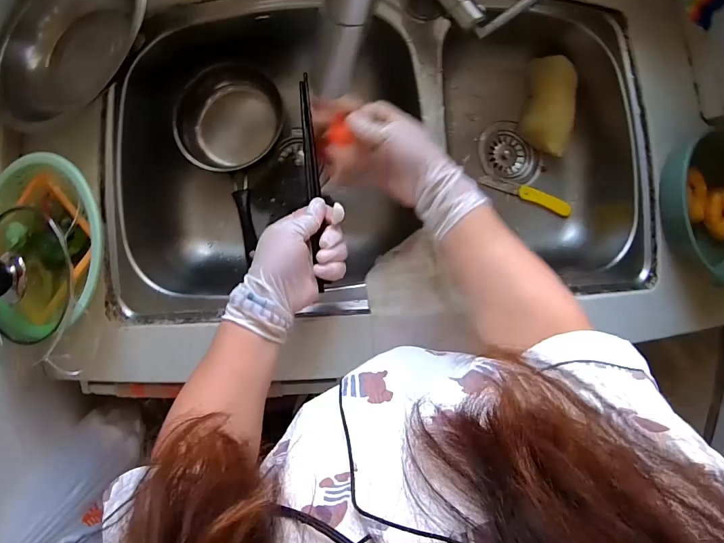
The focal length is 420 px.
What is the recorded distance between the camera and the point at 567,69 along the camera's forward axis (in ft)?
1.902

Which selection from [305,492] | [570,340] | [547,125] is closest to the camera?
[305,492]

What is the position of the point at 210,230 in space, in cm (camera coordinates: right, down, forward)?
(-23.8, -6.6, 62.3)

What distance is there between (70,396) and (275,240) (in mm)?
455

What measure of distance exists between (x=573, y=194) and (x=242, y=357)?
57.9 cm

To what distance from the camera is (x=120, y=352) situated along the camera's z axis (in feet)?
1.571

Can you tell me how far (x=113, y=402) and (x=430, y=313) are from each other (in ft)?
1.653

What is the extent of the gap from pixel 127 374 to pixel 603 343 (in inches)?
21.58

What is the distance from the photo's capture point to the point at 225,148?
2.114 feet

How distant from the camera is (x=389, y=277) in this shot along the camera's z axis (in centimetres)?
49.3

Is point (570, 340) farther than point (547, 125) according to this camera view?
No

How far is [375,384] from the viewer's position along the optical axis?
31.9cm

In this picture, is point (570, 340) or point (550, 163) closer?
point (570, 340)

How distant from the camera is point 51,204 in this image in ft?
1.342

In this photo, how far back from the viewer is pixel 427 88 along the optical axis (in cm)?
48.6

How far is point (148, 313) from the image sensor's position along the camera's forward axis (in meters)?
0.489

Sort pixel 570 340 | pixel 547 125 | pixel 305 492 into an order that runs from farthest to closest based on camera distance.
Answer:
1. pixel 547 125
2. pixel 570 340
3. pixel 305 492

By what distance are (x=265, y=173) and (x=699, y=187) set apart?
0.668 meters

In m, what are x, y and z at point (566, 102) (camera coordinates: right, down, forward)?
(0.342, -0.283, 0.593)

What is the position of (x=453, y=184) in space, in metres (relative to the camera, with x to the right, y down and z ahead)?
(0.086, -0.082, 0.380)

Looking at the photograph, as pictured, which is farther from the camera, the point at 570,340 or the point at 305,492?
the point at 570,340

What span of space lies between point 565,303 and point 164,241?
0.559m

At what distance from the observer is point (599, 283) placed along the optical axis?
0.517 metres
